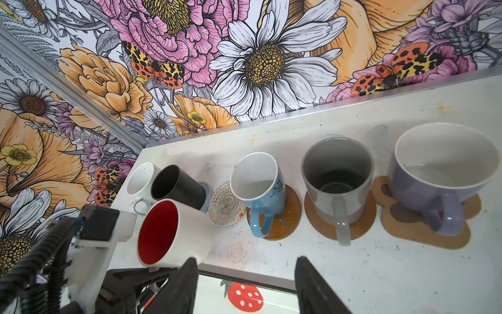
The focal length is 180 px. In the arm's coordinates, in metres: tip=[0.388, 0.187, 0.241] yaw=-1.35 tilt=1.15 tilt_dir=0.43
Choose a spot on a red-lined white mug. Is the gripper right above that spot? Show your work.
Red-lined white mug: pixel (160, 233)
Spot straight below the gripper: (310, 291)
Gap right in the picture ≈ -0.207 m
Gap up in the picture ≈ 0.076 m
Picture right, in the arm's axes = (cos(yaw), sin(yaw)) = (cos(-1.35), sin(-1.35)) = (0.219, -0.976)
Picture up, in the arm's axes = (-sin(yaw), cos(yaw)) = (0.976, 0.219)
Move = gap right · picture right + gap up · picture up = -0.207 · (0.219, -0.976) + 0.076 · (0.976, 0.219) = (0.029, 0.219) m
Goal = tip + move = (0.388, 0.187) + (0.029, 0.219) = (0.417, 0.406) m
Distance to move = √(0.029² + 0.219²) = 0.221 m
Lined up (within 0.02 m)? 0.221 ≥ 0.02, so no
